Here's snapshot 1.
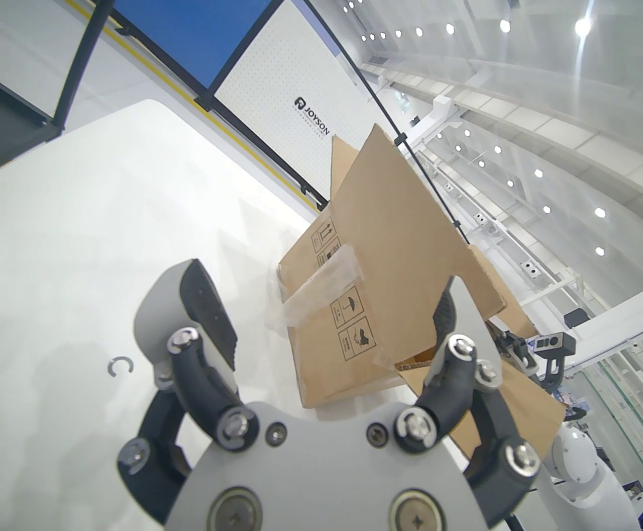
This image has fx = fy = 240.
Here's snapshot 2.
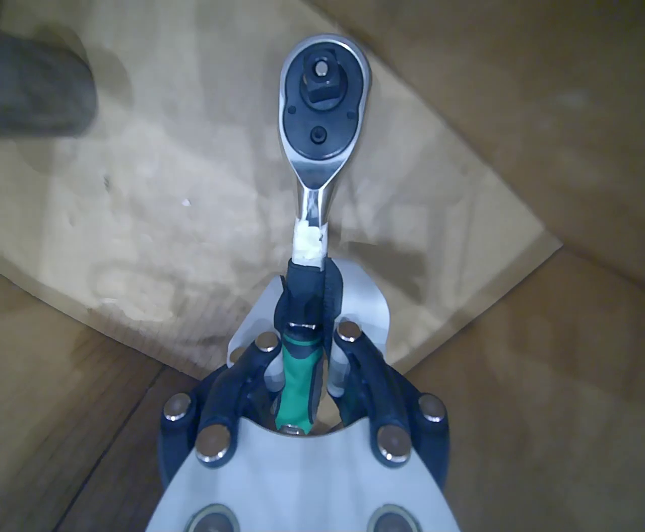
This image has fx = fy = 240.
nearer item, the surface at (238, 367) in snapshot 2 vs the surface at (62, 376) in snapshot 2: the surface at (238, 367) in snapshot 2
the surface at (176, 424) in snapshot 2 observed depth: 7 cm
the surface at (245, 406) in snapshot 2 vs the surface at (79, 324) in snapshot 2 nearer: the surface at (245, 406) in snapshot 2
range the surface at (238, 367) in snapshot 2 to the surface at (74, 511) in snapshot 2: 14 cm
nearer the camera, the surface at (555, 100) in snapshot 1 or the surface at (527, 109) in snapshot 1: the surface at (555, 100) in snapshot 1
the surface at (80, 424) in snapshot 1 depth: 15 cm
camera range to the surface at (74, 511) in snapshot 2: 12 cm
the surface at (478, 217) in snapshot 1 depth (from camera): 731 cm
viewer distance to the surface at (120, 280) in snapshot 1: 23 cm
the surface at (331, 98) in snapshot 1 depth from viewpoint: 204 cm
